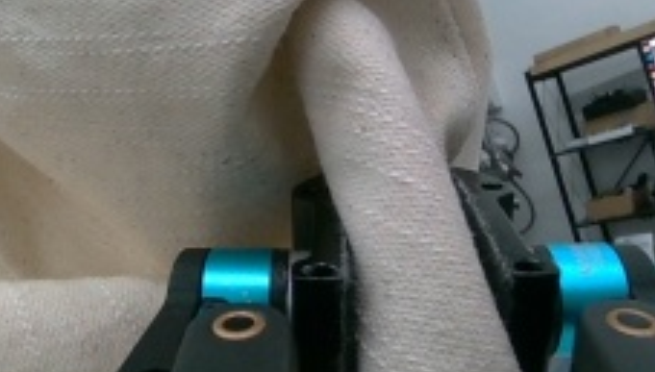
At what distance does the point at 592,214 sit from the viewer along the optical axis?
10.180 ft

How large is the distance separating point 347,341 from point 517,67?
3556 millimetres

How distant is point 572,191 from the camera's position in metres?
3.280

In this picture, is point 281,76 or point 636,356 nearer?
point 636,356

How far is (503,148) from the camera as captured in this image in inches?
135.97

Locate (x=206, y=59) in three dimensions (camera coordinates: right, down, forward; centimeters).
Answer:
(-1.8, -1.8, 9.2)

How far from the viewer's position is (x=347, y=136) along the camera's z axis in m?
0.091

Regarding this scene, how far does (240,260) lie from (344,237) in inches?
0.60

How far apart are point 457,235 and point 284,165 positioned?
0.123 feet

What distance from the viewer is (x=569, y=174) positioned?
3.304 metres

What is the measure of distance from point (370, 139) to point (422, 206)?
0.48 inches

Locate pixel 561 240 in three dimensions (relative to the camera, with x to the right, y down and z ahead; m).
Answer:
(1.278, 0.301, 3.413)

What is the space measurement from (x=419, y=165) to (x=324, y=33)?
2.5 centimetres

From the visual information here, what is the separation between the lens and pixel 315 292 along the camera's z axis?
8.1 cm

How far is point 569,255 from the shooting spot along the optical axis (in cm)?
8.7

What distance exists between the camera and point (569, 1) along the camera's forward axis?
316.5 centimetres

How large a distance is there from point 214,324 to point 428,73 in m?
0.071

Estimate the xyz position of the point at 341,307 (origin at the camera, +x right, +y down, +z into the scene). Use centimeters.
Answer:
(0.2, 1.6, 8.2)

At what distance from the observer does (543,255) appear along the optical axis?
8.7cm

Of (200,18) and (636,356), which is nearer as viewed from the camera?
(636,356)
